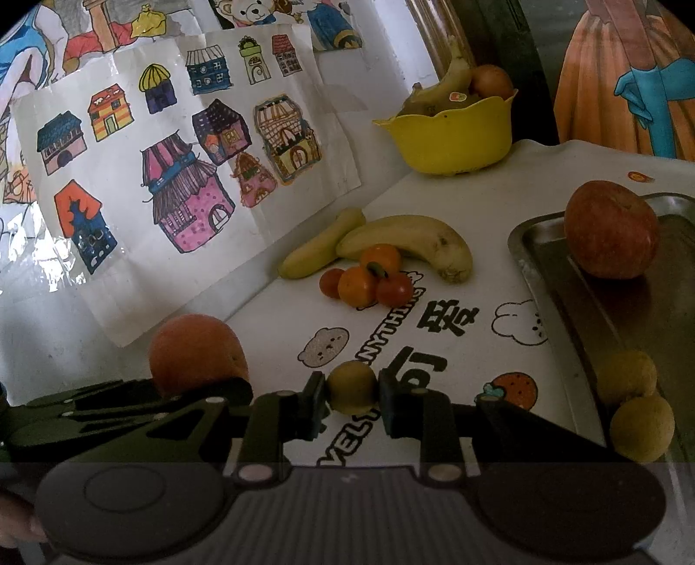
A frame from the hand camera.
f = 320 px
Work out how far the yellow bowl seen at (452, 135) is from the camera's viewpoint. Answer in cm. 34.8 cm.
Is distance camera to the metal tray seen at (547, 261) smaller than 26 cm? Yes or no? Yes.
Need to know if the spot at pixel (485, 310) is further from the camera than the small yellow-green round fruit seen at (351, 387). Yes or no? Yes.
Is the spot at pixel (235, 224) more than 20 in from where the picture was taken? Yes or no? No.
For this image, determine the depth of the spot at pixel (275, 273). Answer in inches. 13.9 in.
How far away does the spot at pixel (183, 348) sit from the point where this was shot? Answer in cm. 16.1 cm.
